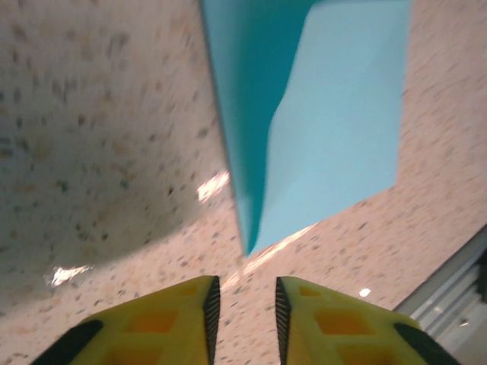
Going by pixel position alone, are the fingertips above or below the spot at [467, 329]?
The fingertips appear above the spot at [467, 329] in the image.

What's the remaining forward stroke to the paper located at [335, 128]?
Looks like 6.2cm.

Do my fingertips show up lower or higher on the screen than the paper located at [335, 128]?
In the shot, the fingertips appear lower than the paper located at [335, 128].

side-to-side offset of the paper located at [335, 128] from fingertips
Roughly 3.9cm to the right.

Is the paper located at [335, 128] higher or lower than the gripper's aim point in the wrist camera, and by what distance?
3.4cm up in the wrist view.

